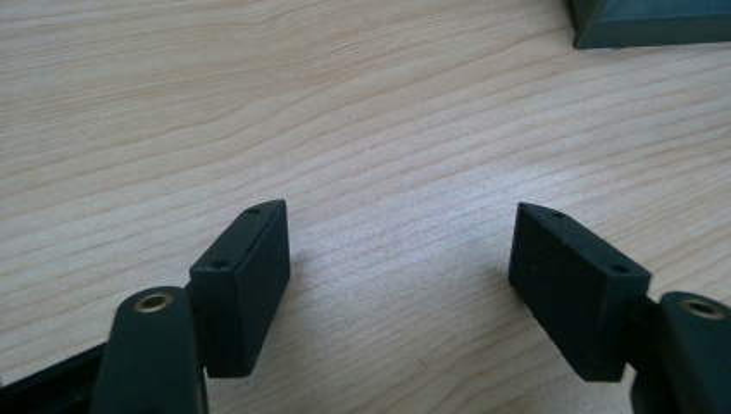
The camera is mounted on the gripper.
| the spot at pixel (x=511, y=206) vs the spot at pixel (x=223, y=50) nearer | The spot at pixel (x=511, y=206) |
| the spot at pixel (x=556, y=50) vs the spot at pixel (x=559, y=299) nearer | The spot at pixel (x=559, y=299) |
| camera-to-spot at pixel (x=143, y=95) distance | 0.144 meters |
| the spot at pixel (x=193, y=121) camera distance | 0.138 meters |
| line length the spot at pixel (x=223, y=50) to the spot at pixel (x=193, y=121) | 0.039 meters |
| est. distance the spot at pixel (x=556, y=50) to the spot at pixel (x=114, y=73) | 0.182 meters |
| depth at the spot at pixel (x=114, y=73) | 0.150 meters |
